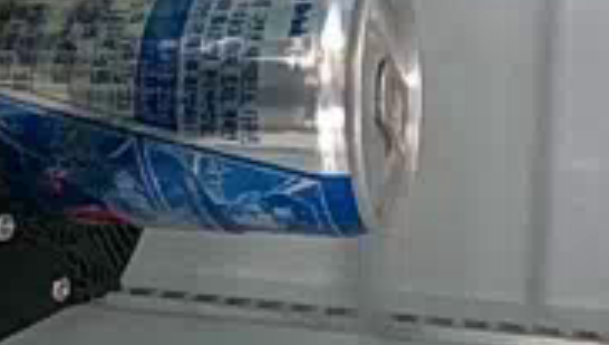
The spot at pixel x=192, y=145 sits 127 millimetres from the camera.
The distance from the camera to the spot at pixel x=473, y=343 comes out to 282 millimetres.
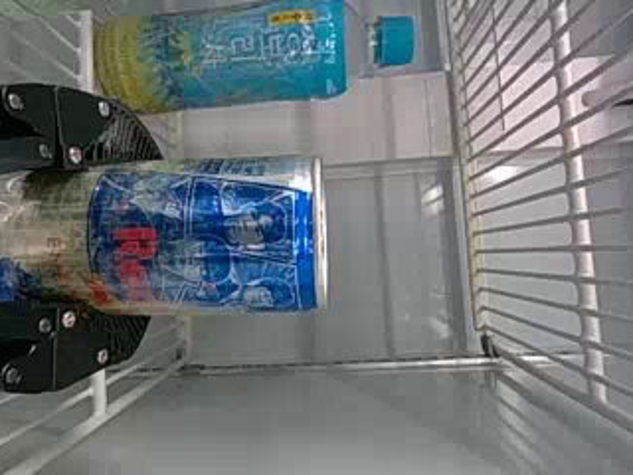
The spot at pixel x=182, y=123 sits 426 millimetres from the camera.
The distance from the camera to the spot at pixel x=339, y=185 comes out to 428 millimetres.
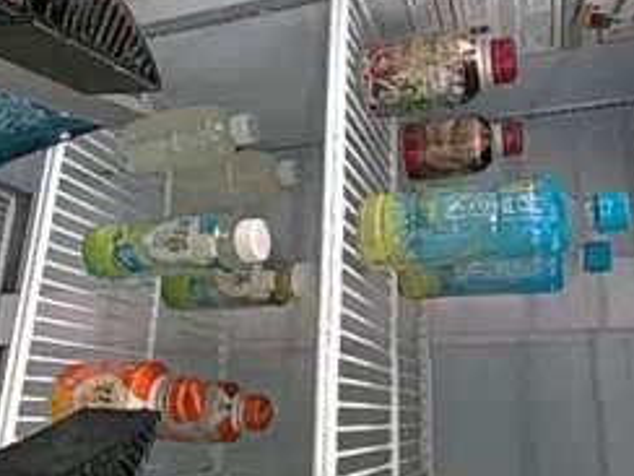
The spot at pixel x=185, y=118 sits 596 millimetres from the camera.
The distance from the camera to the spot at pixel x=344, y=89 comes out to 450 millimetres.
